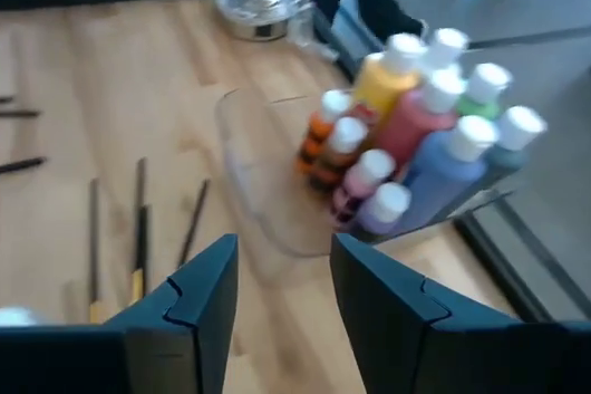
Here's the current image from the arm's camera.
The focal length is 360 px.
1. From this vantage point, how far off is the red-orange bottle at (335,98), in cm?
34.4 cm
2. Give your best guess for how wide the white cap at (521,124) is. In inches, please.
1.4 in
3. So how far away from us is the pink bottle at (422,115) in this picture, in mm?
294 mm
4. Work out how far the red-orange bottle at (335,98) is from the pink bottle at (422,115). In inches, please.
3.3 in
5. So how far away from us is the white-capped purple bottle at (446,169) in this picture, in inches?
10.5 in
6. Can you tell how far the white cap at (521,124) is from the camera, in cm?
26.9 cm
